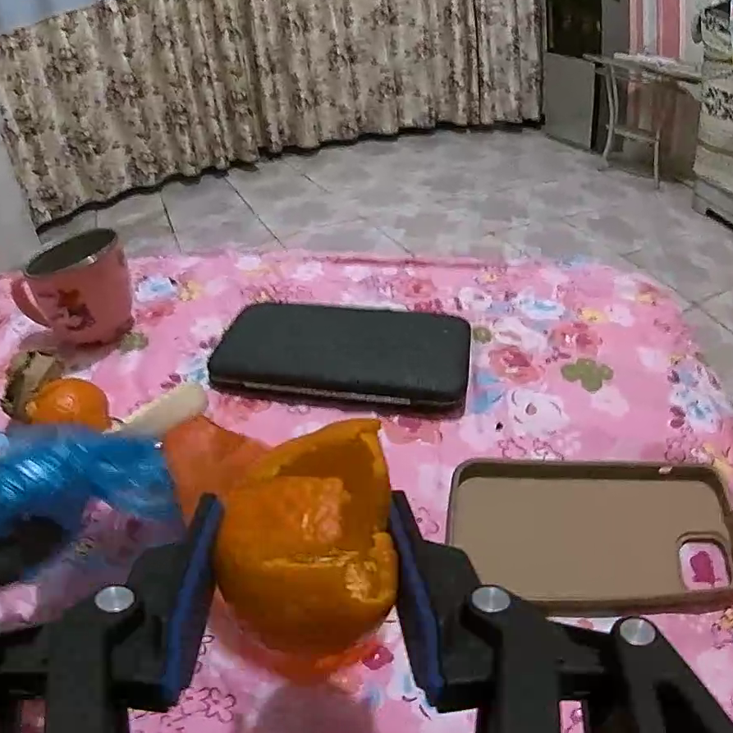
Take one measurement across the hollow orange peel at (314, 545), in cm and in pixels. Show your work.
Real span ~ 3.5 cm
Opposite edges: (215, 554), (392, 539)
Span in pixels = sqrt((392 - 215)**2 + (554 - 539)**2) = 178 px
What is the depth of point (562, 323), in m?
0.305
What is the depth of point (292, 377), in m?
0.284
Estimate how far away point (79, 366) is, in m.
0.343
